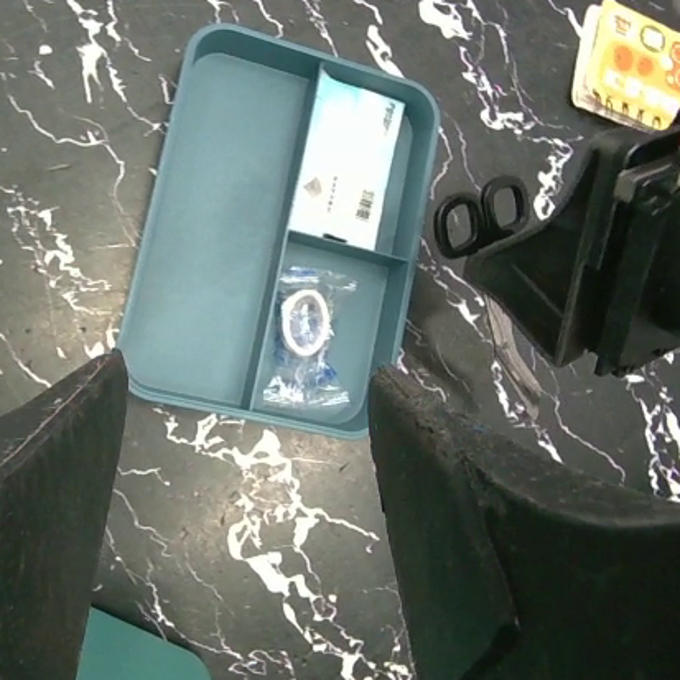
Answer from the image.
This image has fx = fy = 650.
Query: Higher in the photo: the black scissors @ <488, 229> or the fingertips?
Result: the black scissors @ <488, 229>
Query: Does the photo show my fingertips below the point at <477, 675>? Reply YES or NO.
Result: NO
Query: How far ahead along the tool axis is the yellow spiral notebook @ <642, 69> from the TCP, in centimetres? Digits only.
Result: 32.3
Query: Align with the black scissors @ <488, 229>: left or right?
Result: right
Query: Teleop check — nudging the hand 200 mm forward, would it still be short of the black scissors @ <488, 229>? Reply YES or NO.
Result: NO
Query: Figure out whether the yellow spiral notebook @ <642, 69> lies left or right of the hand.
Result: right
